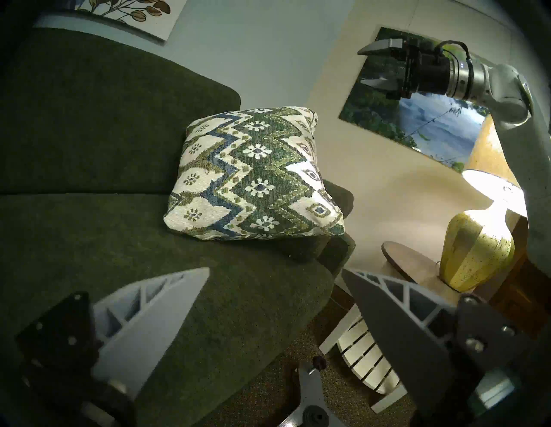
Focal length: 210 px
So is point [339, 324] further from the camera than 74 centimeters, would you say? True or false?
true
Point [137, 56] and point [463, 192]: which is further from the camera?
point [463, 192]
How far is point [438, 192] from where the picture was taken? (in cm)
~121.9 centimeters
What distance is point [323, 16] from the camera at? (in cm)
~127.7 centimeters
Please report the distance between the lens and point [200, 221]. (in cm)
~45.6 centimeters
